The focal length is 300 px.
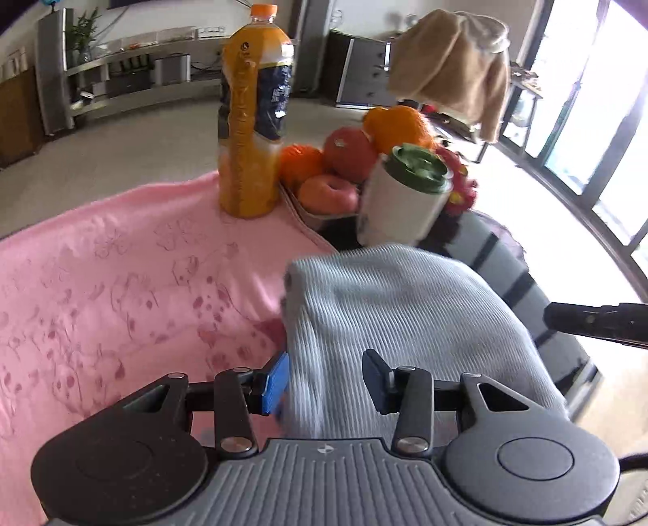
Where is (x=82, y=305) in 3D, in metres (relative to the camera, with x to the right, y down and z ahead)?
(-0.289, 0.023, 0.268)

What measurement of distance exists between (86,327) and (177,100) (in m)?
2.219

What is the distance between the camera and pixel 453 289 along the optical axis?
0.800ft

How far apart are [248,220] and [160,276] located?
0.470 feet

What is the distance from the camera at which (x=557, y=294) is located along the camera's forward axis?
1034 mm

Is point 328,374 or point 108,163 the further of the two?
point 108,163

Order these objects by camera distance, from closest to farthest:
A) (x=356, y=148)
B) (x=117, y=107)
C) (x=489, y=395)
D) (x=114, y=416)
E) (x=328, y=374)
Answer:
1. (x=114, y=416)
2. (x=489, y=395)
3. (x=328, y=374)
4. (x=356, y=148)
5. (x=117, y=107)

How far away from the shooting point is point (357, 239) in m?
0.406

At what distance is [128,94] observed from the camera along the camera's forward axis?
4.549 ft

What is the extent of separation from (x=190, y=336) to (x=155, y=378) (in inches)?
2.27

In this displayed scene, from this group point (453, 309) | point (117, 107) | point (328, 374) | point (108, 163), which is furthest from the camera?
point (117, 107)

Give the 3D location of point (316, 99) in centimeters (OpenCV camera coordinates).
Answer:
(-8.5, -143.8, 200.8)

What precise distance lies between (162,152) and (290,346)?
1.491 meters

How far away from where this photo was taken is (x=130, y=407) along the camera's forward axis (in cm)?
6.9

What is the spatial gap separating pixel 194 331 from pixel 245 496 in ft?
0.876

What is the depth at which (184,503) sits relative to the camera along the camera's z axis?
4.0 cm

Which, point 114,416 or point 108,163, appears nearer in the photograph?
point 114,416

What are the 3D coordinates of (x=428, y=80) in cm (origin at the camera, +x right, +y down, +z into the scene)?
(47.7, -96.4, 111.5)

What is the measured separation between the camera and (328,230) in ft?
1.328

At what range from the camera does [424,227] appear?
0.358m

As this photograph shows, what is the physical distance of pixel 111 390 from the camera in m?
0.222

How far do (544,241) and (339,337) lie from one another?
1.610 metres
